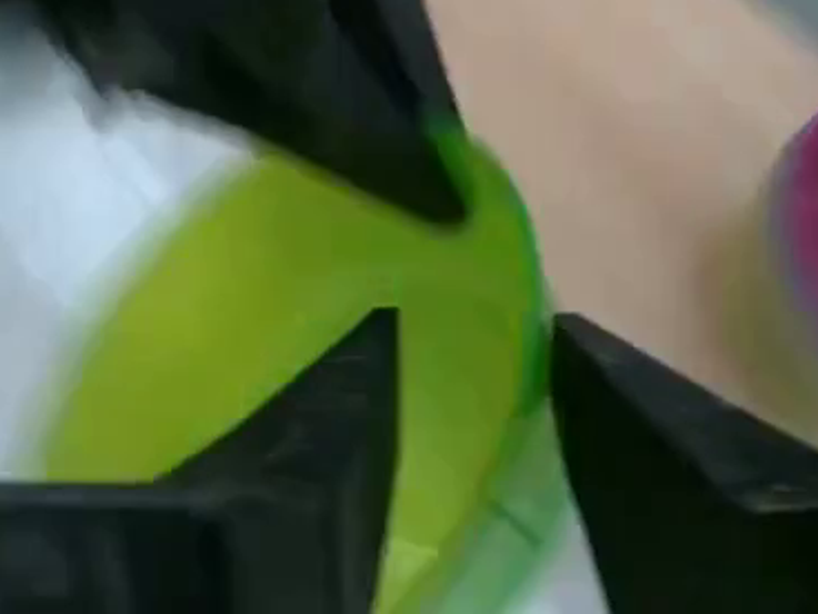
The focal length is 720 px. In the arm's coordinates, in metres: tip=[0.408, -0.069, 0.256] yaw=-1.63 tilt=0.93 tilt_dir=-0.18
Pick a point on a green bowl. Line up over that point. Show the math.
Green bowl: at (292, 254)
Spot straight below the gripper: (380, 491)
Offset right in the picture ≈ -0.030 m
Offset up in the picture ≈ 0.044 m
Picture right, in the arm's axes = (cos(yaw), sin(yaw)) = (cos(-1.63), sin(-1.63)) = (-0.059, -0.998)
Picture up, in the arm's axes = (-sin(yaw), cos(yaw)) = (0.998, -0.059)
Move = offset right × picture right + offset up × picture up = -0.030 × (-0.059, -0.998) + 0.044 × (0.998, -0.059) = (0.046, 0.027) m
New position = tip + move = (0.408, -0.069) + (0.046, 0.027) = (0.454, -0.042) m
Length of the move = √(0.046² + 0.027²) = 0.053 m
Lined up to begin with (within 0.02 m)? 0.053 ≥ 0.02, so no
